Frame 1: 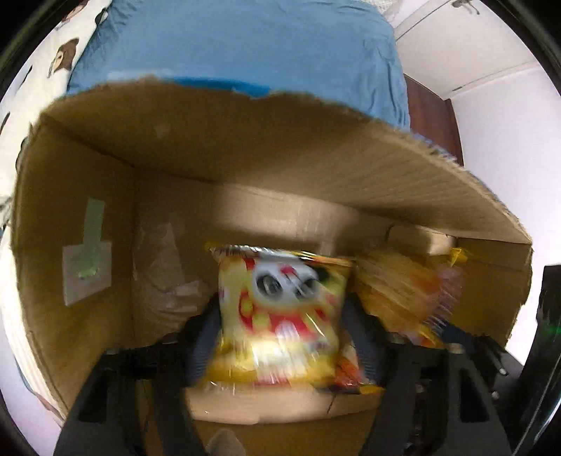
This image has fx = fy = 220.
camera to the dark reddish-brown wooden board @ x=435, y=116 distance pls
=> Roughly 116.6 cm.
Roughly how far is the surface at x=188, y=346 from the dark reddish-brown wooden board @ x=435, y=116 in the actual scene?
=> Approximately 195.5 cm.
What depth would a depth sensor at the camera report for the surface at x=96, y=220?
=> It's 7.7 cm away.
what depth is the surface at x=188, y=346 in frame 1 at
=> The surface at x=188, y=346 in frame 1 sits about 7.0 cm away.
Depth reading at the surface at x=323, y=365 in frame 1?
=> 11.4 cm or so.
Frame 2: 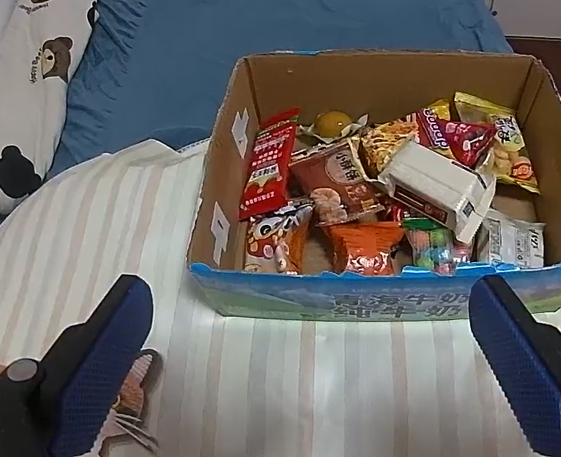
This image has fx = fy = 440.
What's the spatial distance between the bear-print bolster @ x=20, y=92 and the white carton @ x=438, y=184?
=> It comes to 107.8 cm.
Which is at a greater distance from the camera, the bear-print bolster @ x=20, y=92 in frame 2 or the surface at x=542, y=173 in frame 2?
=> The bear-print bolster @ x=20, y=92 in frame 2 is the farther one.
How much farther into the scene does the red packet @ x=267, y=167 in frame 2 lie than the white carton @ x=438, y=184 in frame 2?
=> The red packet @ x=267, y=167 in frame 2 sits 8.8 cm further back.
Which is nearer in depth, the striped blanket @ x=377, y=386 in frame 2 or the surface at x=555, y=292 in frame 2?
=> It's the surface at x=555, y=292 in frame 2.
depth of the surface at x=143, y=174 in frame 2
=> It's roughly 47.3 cm from the lens.
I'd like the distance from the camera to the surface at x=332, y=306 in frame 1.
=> Approximately 11.2 cm.
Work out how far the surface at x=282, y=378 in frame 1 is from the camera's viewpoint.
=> 11.0 cm from the camera.
